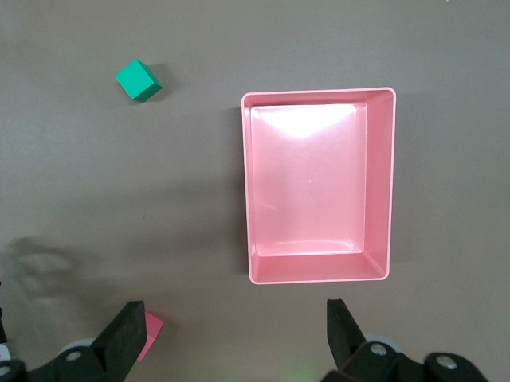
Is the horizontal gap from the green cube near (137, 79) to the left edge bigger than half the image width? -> no
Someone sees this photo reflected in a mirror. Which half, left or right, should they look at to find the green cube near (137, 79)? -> right
